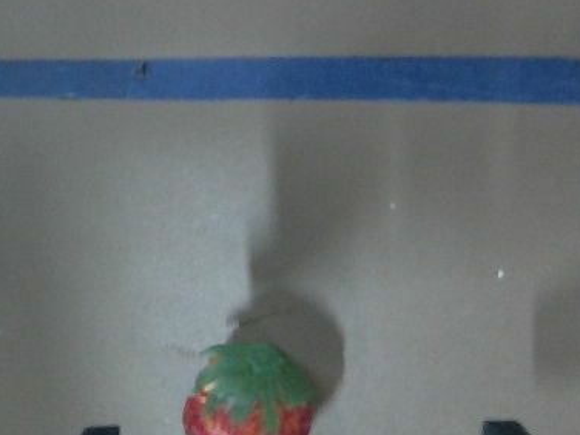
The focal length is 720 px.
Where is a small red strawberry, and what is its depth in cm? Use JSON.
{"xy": [247, 411], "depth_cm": 16.7}
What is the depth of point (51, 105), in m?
0.186
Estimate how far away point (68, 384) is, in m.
0.204
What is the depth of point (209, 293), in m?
0.185
